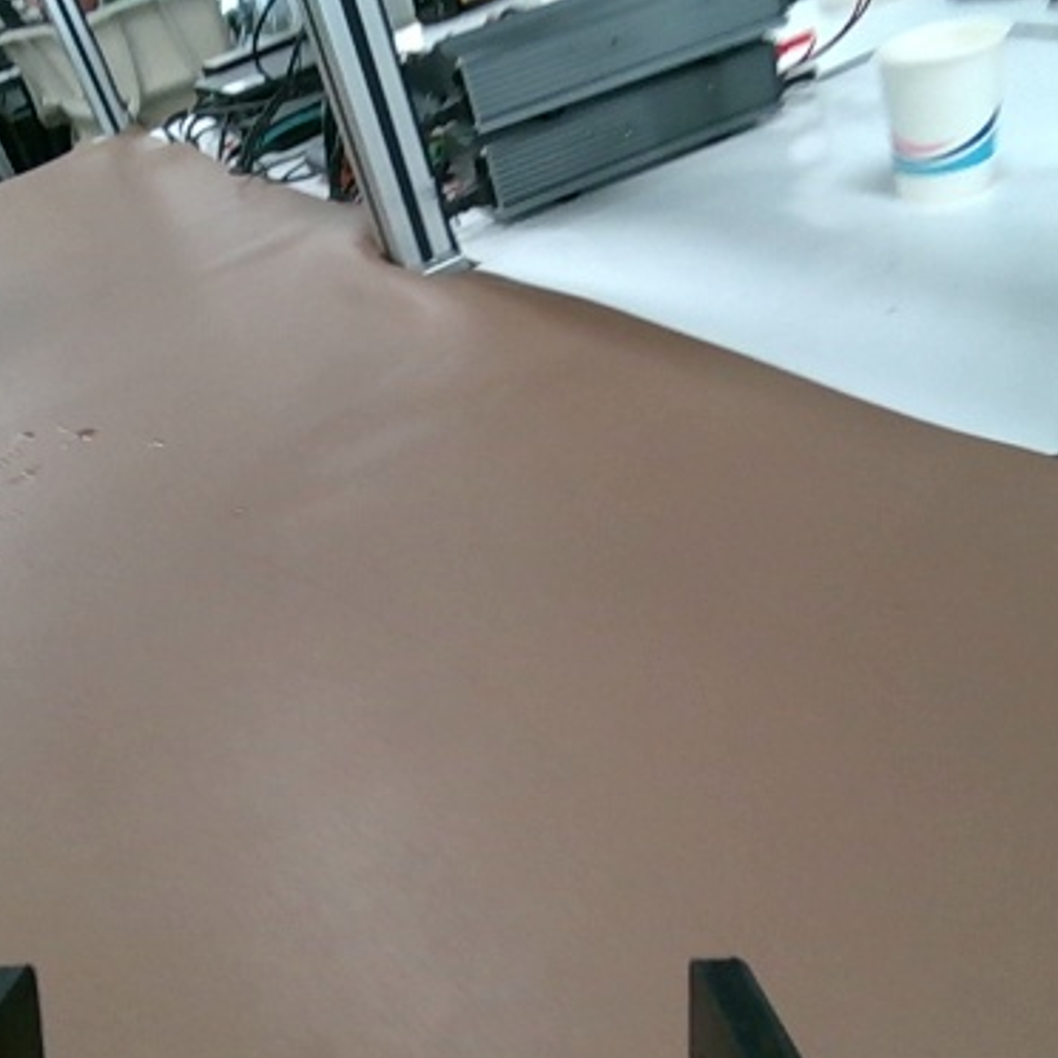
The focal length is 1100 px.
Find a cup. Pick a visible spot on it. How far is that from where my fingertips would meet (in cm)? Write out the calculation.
Where the fingertips would meet: pixel (369, 974), depth ~ 16.4 cm
Cup: pixel (942, 69), depth ~ 58.9 cm
Ahead = object depth - fingertip depth = 58.9 - 16.4 = 42.5 cm
Right of the fingertips ~ 28.1 cm
Down from the fingertips ~ -33.2 cm
Straight-line distance = sqrt(ahead**2 + right**2 + down**2) = sqrt(42.5**2 + 28.1**2 + (-33.2)**2) = 60.8 cm
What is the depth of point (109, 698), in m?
0.45
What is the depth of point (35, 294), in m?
1.04
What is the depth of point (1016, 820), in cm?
28.4
